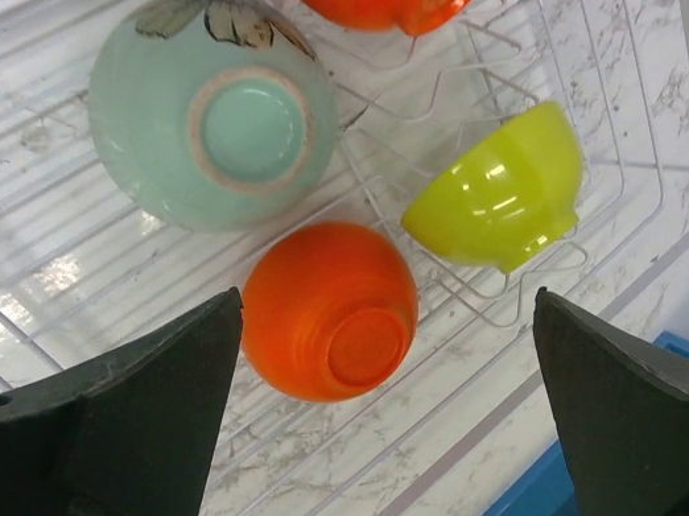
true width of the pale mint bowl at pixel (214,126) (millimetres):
108
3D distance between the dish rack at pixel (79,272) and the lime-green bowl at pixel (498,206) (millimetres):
222
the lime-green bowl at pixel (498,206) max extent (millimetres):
96
